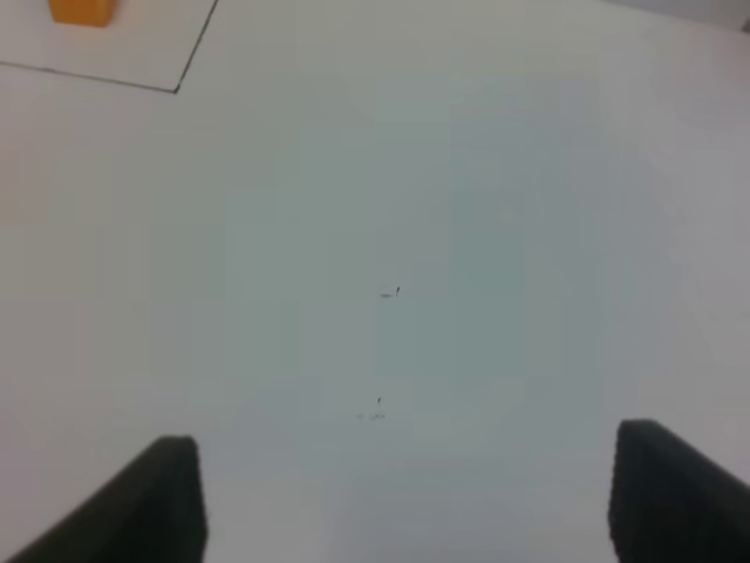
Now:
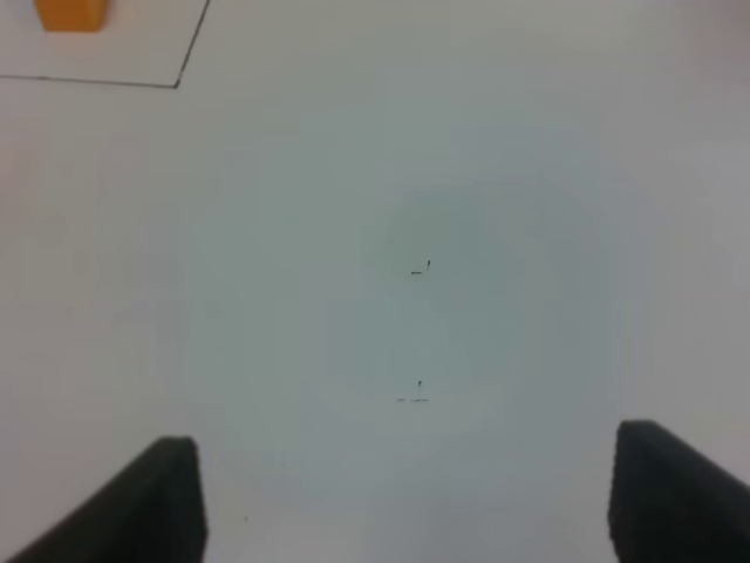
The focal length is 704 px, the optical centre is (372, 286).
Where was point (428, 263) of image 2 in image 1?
[399, 288]
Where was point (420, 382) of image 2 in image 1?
[384, 398]
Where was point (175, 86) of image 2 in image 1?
[175, 90]
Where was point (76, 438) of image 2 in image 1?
[68, 426]
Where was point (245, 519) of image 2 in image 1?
[218, 511]
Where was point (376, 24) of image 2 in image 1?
[372, 44]
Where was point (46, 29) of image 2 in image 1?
[54, 20]
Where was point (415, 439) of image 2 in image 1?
[376, 449]
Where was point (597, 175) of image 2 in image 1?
[562, 213]
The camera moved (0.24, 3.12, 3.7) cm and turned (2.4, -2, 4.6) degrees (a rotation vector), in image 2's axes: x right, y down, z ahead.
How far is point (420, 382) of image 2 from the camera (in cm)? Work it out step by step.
Same point in image 1: (384, 398)
Lens distortion: small
With the camera's turn undone = (384, 398) rotated by (-2.4, 2, -4.6) degrees = (419, 426)
Shift in y = 426 − 382 = 44 px
Pixels from centre = 426 − 286 = 140 px
Depth = (focal length × move down − pixels from centre × move ahead) / shift = (704 × 3.12 − 140 × 3.7) / 44 = (2196.48 − 518) / 44 = 1678.48 / 44 = 38.1 cm
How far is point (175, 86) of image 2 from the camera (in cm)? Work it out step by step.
Same point in image 1: (175, 90)
Lens distortion: small
With the camera's turn undone = (175, 90) rotated by (-2.4, 2, -4.6) degrees = (190, 138)
Shift in y = 138 − 86 = 52 px
Pixels from centre = 138 − 286 = -148 px
Depth = (focal length × move down − pixels from centre × move ahead) / shift = (704 × 3.12 − (-148) × 3.7) / 52 = (2196.48 − (-547.6)) / 52 = 2744.08 / 52 = 52.8 cm
